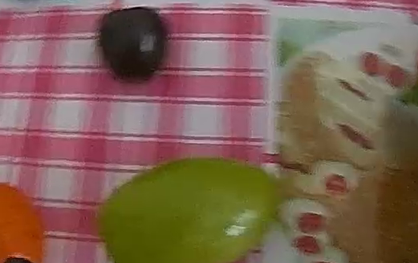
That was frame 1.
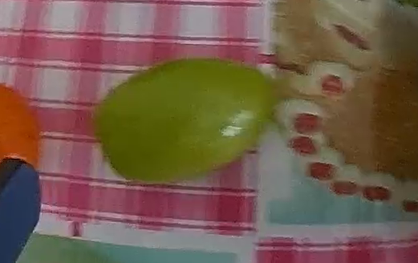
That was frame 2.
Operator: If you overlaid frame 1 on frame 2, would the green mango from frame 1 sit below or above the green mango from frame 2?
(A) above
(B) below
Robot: B
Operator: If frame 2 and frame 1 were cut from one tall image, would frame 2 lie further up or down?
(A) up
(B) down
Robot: B
